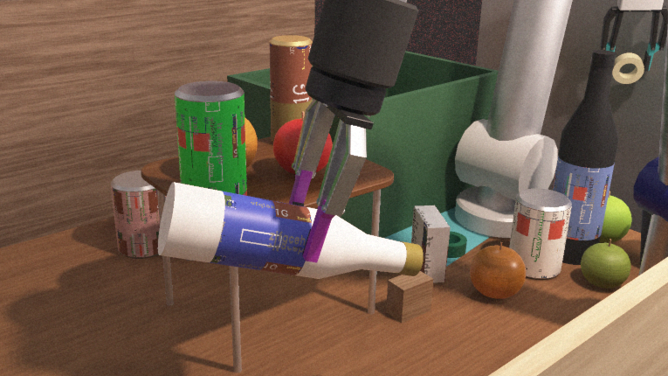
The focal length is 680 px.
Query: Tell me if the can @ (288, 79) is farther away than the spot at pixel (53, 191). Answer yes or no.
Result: no
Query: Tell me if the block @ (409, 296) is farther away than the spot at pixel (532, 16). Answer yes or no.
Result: no
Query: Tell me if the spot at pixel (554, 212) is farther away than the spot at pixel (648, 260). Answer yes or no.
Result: yes
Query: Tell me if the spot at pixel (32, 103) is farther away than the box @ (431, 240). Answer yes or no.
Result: yes
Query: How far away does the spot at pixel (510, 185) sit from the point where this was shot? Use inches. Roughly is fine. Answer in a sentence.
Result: The depth is 40 inches.
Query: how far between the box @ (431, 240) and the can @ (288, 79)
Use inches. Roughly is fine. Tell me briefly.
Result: approx 11 inches
